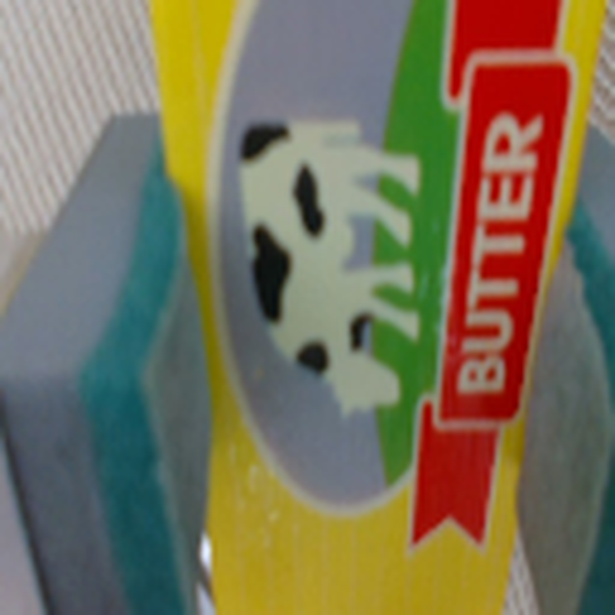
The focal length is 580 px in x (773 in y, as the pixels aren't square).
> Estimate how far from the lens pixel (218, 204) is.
0.066 metres
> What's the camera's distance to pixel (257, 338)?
0.072 metres
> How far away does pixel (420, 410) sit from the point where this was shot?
0.075 metres
